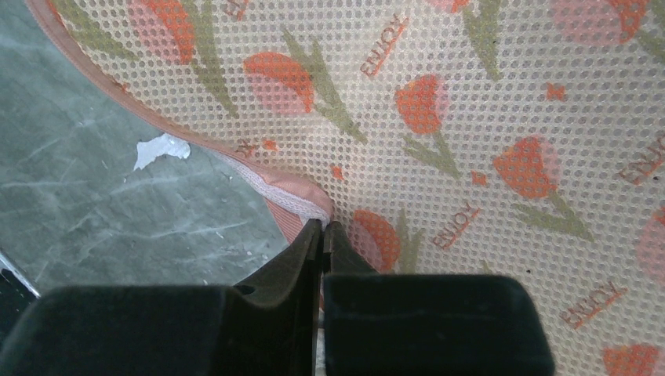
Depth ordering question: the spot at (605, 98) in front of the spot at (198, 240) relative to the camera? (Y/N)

Y

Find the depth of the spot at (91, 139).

170mm

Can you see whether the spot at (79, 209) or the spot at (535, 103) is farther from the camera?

the spot at (79, 209)

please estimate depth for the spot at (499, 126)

121mm

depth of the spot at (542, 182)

122mm

